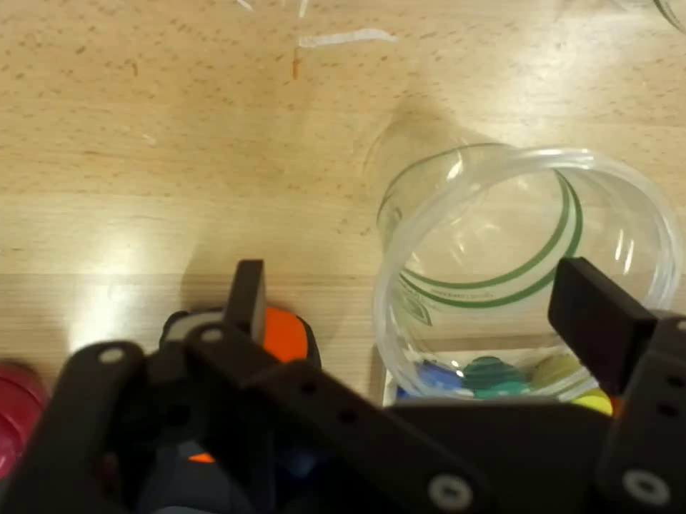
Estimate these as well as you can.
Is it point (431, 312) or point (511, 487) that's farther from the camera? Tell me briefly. It's point (431, 312).
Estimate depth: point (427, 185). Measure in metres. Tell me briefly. The camera is 0.234 meters from point (427, 185).
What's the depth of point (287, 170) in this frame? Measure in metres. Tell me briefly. Depth: 0.224 meters.
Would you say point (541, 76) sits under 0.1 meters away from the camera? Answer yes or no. No.
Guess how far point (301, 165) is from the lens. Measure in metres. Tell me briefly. Around 0.224 meters.
